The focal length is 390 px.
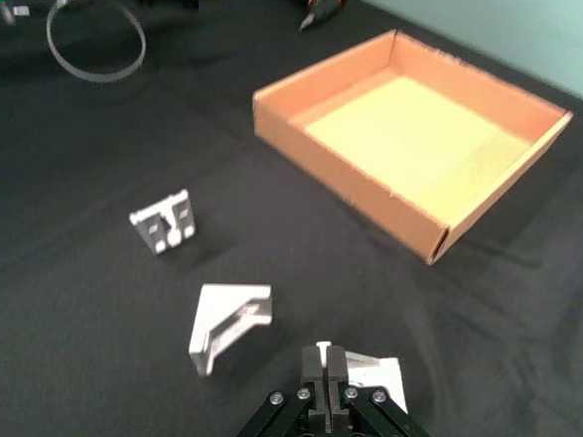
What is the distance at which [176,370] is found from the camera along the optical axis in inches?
8.95

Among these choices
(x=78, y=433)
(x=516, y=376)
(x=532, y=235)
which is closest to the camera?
(x=78, y=433)

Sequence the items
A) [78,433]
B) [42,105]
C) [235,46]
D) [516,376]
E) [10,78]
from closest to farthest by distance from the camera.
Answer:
[78,433]
[516,376]
[42,105]
[10,78]
[235,46]

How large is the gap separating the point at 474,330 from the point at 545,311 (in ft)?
0.185

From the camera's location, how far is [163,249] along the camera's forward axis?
0.917ft

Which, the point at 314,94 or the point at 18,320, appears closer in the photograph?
the point at 18,320

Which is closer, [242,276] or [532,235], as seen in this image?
[242,276]

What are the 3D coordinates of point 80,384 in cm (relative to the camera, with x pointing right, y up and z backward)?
(-11.9, -9.4, -22.1)

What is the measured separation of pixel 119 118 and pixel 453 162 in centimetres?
31.5

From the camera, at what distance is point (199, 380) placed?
0.225m

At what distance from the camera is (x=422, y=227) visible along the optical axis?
269mm

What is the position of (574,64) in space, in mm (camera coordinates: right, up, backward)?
(483, 264, -658)

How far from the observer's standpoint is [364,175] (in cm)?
28.4

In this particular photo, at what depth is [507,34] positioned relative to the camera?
715mm

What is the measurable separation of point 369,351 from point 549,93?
38.8cm

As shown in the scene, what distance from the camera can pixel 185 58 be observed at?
1.474ft

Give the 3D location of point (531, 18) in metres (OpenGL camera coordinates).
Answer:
(0.418, 0.349, -0.672)

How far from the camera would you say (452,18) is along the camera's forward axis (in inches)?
30.62

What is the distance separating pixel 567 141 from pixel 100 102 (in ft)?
1.533

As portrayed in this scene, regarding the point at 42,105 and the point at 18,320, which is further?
the point at 42,105

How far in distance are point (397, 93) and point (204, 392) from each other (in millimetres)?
349

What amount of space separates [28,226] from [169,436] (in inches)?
7.44

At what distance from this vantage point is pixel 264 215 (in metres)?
0.305
